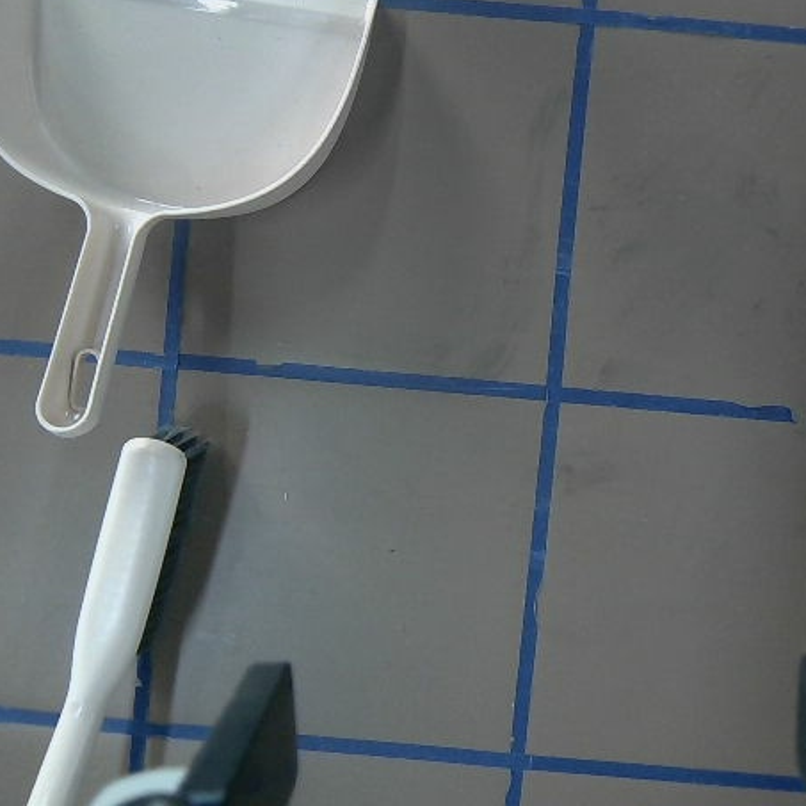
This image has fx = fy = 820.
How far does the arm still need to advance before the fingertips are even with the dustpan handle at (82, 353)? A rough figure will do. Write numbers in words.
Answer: Three hundred six millimetres.
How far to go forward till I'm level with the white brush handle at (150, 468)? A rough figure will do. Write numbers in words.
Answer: Three hundred six millimetres.
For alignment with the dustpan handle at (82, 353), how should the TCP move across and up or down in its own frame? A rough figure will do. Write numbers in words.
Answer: Two hundred thirty-five millimetres to the left and forty-five millimetres up.
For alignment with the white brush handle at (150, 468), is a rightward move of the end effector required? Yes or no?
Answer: No.
